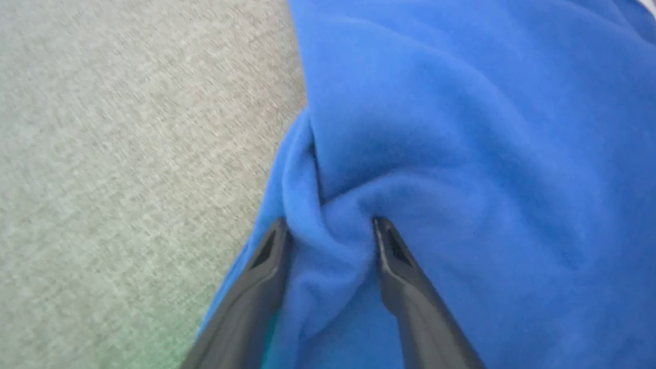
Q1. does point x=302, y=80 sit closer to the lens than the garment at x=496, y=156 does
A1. no

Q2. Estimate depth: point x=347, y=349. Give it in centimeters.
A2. 9.2 centimeters.

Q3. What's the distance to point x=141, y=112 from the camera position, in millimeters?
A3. The camera is 122 millimeters from point x=141, y=112.

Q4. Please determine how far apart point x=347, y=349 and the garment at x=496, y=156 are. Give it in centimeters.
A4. Best guess: 8.7 centimeters.

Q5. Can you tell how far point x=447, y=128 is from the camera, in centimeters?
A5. Estimated at 10.6 centimeters.

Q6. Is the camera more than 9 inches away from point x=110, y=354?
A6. no

